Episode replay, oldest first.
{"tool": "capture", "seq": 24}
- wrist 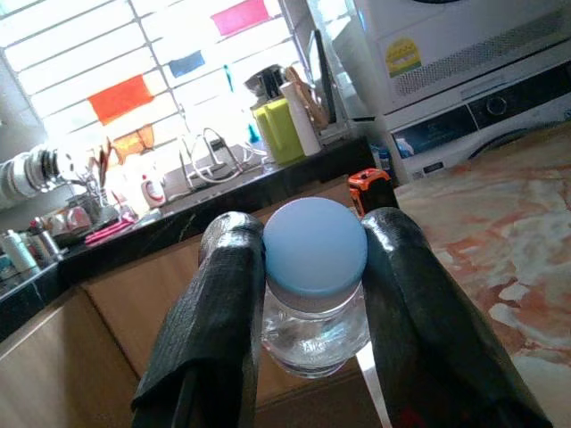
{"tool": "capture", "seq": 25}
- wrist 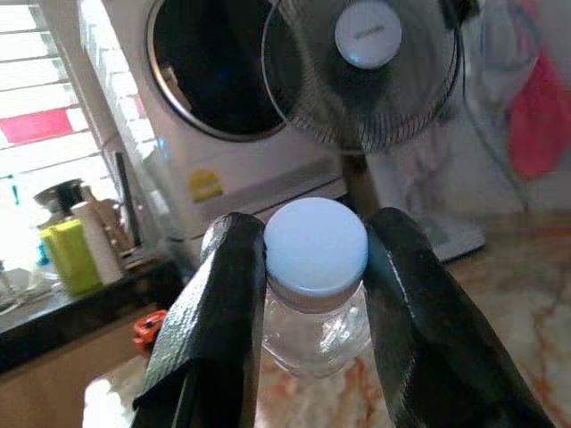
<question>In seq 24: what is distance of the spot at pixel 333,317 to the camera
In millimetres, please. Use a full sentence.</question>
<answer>The depth of the spot at pixel 333,317 is 106 millimetres.</answer>
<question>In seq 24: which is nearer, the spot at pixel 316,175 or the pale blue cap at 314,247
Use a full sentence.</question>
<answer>For the spot at pixel 316,175 versus the pale blue cap at 314,247, closer to the camera is the pale blue cap at 314,247.</answer>
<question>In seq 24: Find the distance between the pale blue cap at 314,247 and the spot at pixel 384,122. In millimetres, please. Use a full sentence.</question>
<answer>The actual distance between the pale blue cap at 314,247 and the spot at pixel 384,122 is close to 885 millimetres.</answer>
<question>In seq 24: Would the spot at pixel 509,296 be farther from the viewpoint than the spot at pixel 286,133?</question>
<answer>nope</answer>
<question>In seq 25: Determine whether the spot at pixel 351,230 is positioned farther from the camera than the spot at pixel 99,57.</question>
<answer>nope</answer>
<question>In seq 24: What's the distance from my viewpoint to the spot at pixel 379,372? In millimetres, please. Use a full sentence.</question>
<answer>From the look of it, the spot at pixel 379,372 is 82 millimetres from the camera.</answer>
